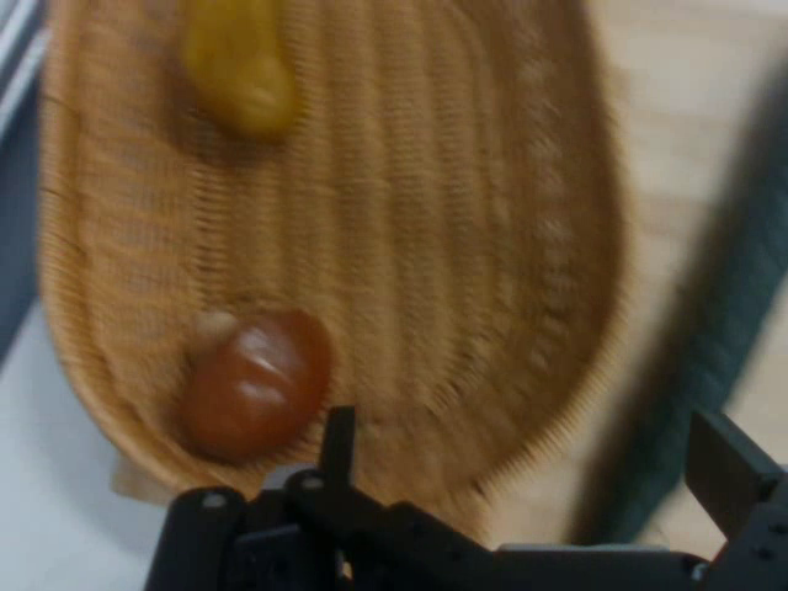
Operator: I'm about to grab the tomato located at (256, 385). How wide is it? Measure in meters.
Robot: approx. 0.059 meters
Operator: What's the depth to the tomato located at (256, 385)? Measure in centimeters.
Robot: approx. 34.1 centimeters
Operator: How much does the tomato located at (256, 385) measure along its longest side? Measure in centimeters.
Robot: approx. 8.3 centimeters
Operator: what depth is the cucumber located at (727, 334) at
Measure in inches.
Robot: approx. 14.4 inches
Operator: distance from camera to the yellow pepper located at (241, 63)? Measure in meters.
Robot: approx. 0.371 meters
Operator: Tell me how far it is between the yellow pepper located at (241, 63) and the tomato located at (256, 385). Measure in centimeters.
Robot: approx. 16.0 centimeters
